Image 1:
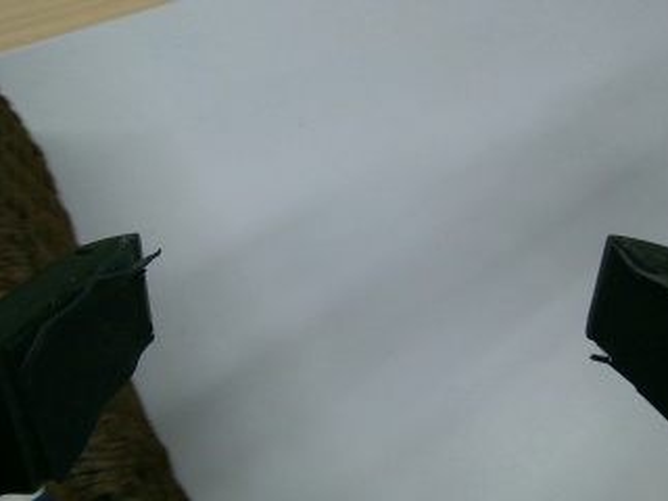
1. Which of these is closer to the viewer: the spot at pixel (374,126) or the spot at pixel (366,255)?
The spot at pixel (366,255)
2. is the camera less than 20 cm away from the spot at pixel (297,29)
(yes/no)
No
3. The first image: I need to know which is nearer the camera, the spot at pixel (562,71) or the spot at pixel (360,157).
The spot at pixel (360,157)
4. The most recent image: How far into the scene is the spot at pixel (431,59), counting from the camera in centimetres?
Roughly 34.7 cm
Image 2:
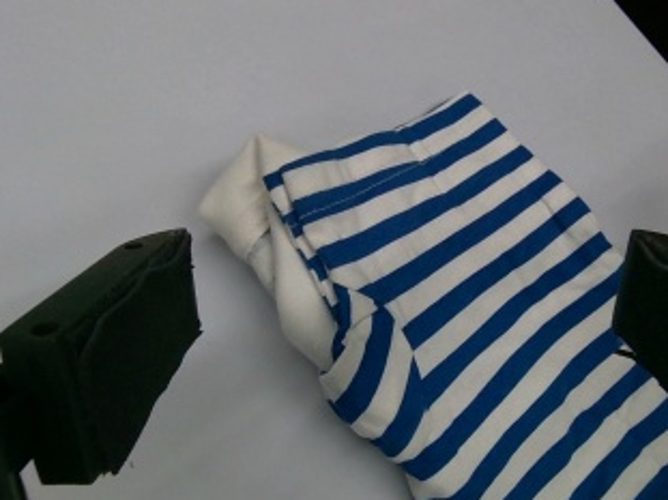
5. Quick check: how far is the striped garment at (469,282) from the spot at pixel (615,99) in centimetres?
Roughly 20.5 cm
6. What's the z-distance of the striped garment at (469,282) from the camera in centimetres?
Roughly 19.0 cm
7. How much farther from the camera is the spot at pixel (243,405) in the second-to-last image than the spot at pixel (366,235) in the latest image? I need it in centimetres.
4.8 cm
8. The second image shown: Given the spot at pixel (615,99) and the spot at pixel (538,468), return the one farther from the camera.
The spot at pixel (615,99)
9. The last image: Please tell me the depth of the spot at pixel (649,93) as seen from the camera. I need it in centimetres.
Roughly 31.0 cm
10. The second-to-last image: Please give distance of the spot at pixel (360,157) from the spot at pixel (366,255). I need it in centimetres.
Roughly 7.1 cm
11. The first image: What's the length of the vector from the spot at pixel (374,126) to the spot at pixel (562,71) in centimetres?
Roughly 17.6 cm
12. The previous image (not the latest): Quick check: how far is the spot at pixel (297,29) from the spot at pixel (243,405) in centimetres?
Roughly 27.2 cm
